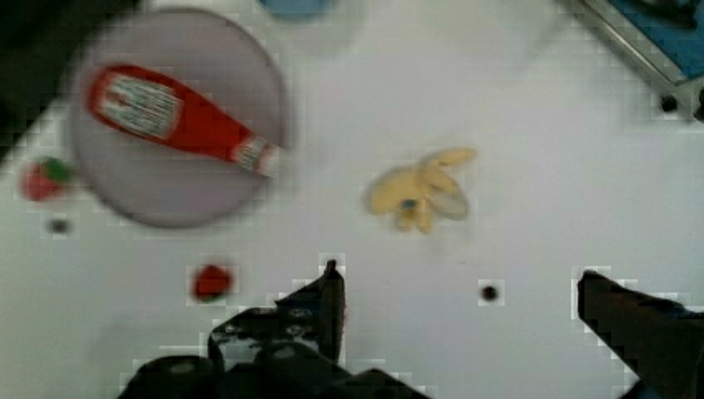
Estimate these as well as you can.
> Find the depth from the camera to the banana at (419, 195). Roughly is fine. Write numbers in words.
sixty centimetres
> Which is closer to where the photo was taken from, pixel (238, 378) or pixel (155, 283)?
pixel (238, 378)
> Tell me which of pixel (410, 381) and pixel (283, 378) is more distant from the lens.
pixel (410, 381)
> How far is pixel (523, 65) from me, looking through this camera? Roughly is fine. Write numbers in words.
sixty-one centimetres
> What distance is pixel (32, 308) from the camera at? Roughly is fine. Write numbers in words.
fifty-nine centimetres
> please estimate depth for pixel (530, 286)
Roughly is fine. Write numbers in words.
sixty centimetres
